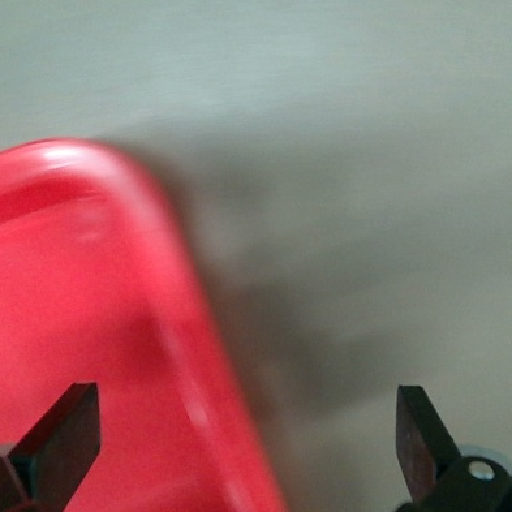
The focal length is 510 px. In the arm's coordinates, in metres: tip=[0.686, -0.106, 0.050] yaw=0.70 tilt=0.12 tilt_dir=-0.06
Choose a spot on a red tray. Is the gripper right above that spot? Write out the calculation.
Red tray: at (17, 317)
Spot straight below the gripper: (246, 326)
Error right in the image ≈ -0.094 m
Error up in the image ≈ 0.010 m
Image right, in the arm's axes = (cos(yaw), sin(yaw)) = (cos(0.70), sin(0.70)) = (0.765, 0.644)
Image up, in the arm's axes = (-sin(yaw), cos(yaw)) = (-0.644, 0.765)
Move = error right · image right + error up · image up = -0.094 · (0.765, 0.644) + 0.010 · (-0.644, 0.765) = (-0.078, -0.053) m
Target = tip + move = (0.686, -0.106) + (-0.078, -0.053) = (0.608, -0.159) m
Length of the move = √((-0.078)² + (-0.053)²) = 0.094 m
Lined up (within 0.02 m)? 0.094 ≥ 0.02, so no
